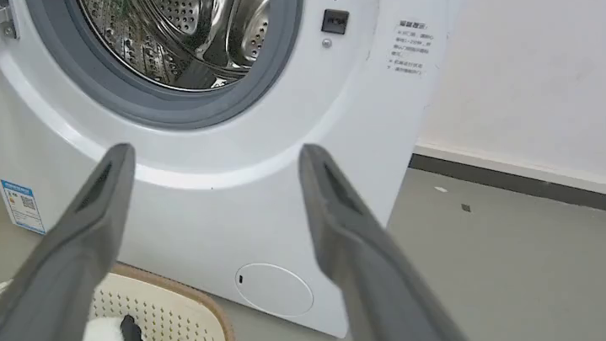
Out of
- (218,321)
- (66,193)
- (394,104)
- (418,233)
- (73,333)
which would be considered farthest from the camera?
(418,233)

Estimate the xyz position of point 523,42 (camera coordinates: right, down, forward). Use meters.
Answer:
(0.403, -0.240, 0.848)

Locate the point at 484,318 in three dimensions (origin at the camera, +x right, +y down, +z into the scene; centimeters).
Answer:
(28.3, 23.6, 75.8)

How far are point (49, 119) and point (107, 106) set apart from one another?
0.101m

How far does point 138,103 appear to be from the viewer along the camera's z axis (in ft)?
1.633

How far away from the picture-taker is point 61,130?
0.527 m

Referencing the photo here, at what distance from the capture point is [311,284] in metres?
0.589

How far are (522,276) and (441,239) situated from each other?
0.462 feet

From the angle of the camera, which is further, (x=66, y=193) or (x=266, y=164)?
(x=66, y=193)

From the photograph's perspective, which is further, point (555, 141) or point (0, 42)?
point (555, 141)

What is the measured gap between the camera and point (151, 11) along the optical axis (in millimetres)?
791

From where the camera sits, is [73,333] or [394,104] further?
[394,104]

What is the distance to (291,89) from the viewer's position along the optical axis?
444 millimetres

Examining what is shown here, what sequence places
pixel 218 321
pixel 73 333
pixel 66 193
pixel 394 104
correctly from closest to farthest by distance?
pixel 73 333 < pixel 394 104 < pixel 218 321 < pixel 66 193

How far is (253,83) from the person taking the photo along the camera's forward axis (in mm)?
443

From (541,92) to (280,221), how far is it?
0.639 m

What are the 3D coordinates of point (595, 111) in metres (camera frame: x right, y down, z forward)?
(0.547, -0.116, 0.902)

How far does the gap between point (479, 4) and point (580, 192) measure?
46.4 cm

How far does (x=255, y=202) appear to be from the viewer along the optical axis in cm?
52.4

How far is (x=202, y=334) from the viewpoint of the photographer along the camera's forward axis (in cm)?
53.4

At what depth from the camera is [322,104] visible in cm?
44.6

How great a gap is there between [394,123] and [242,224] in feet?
0.781

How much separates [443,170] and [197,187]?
67.2 centimetres
